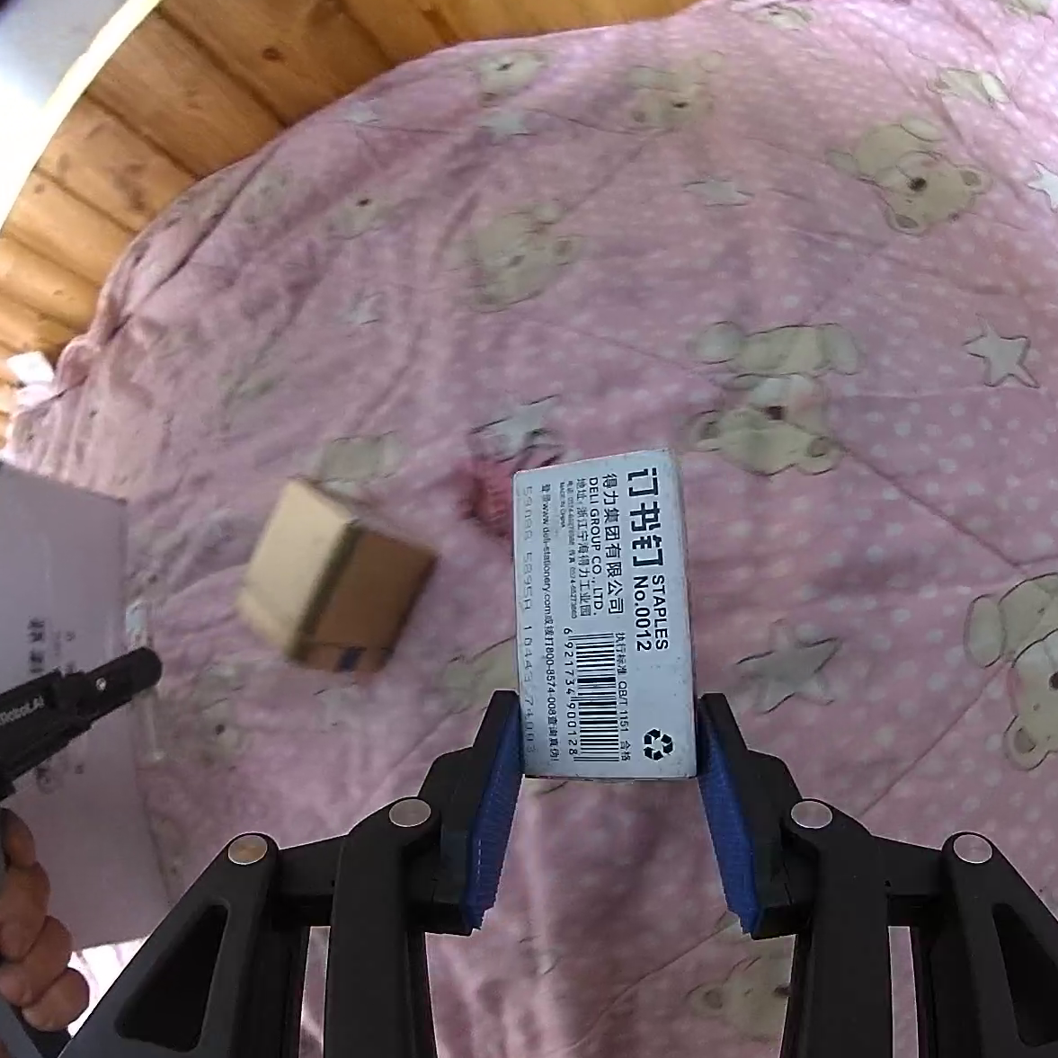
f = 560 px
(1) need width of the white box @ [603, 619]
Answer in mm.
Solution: Best guess: 35 mm.
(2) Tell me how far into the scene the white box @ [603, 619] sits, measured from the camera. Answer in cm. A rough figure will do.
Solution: It's roughly 11 cm from the lens.
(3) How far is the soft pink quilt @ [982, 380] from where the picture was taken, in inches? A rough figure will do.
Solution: Its depth is about 6 in.
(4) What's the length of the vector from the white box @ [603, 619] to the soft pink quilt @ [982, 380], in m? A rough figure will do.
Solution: roughly 0.15 m
